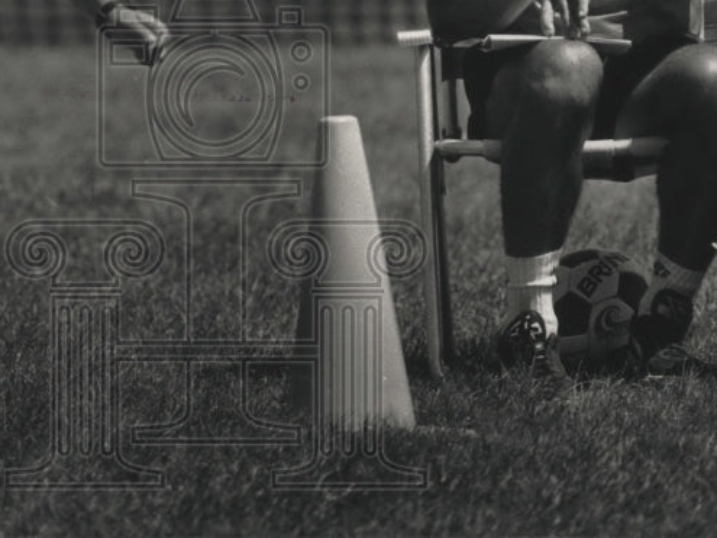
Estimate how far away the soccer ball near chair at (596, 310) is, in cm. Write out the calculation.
Edge pixels: (592, 249), (592, 371)
True size ≈ 28.3 cm
Size in pixels = 371 − 249 = 122 px
Focal length ≈ 4440 px
Depth = focal length × true size ÷ size in pixels = 4440 × 28.3 ÷ 122 = 1029.9 cm
